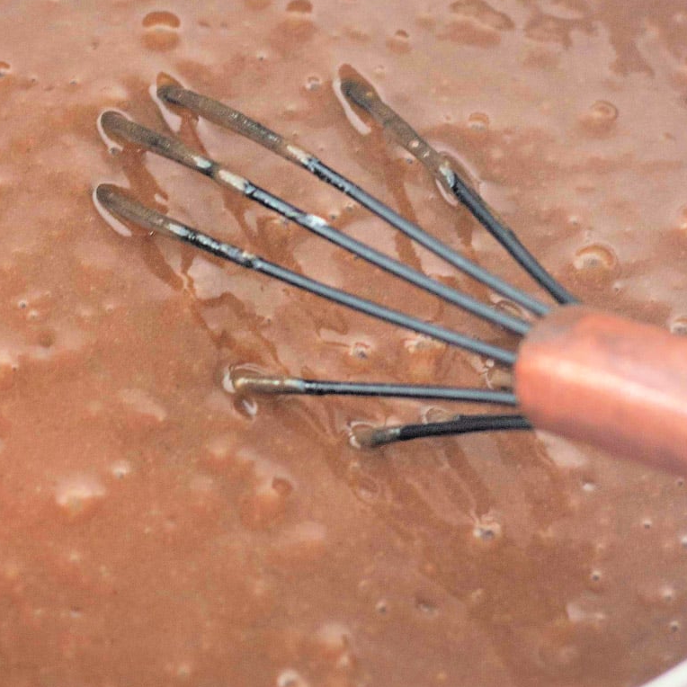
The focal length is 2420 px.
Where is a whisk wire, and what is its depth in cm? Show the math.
Pixel: (301, 218)
Opposite edges: (103, 115), (524, 332)
Size in pixels = √((524 - 103)² + (332 - 115)²) = 474 px
True size ≈ 8.5 cm
Depth = focal length · true size / size in pixels = 2420 · 8.5 / 474 = 43.4 cm
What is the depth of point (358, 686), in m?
0.417
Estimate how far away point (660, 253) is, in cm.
46.6
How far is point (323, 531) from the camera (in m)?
0.431
